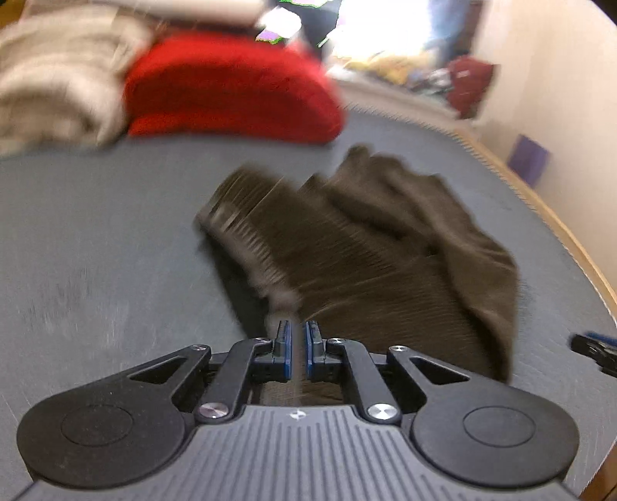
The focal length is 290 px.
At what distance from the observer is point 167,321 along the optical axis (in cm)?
32.9

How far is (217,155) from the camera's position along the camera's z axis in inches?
26.10

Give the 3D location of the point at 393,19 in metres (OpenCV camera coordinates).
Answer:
(0.650, -1.666, 1.401)

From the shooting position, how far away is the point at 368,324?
385mm

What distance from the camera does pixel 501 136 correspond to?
54.23 inches

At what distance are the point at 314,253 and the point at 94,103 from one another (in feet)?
2.20

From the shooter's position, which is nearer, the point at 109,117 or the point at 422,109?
the point at 109,117

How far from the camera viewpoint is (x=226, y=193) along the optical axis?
1.421 ft

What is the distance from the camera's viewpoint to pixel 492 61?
1111mm

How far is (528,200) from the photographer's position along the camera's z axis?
97.1 centimetres

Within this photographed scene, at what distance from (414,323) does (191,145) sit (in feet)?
2.21

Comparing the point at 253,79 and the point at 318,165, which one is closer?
the point at 253,79

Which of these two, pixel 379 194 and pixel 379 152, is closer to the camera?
pixel 379 194

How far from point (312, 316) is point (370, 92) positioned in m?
1.28

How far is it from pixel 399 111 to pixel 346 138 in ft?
2.11

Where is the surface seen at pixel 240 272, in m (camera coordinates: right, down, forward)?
(-0.086, 0.019, 0.412)

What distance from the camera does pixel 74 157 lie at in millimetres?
574

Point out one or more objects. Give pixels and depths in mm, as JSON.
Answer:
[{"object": "pants", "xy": [366, 251], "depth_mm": 471}]
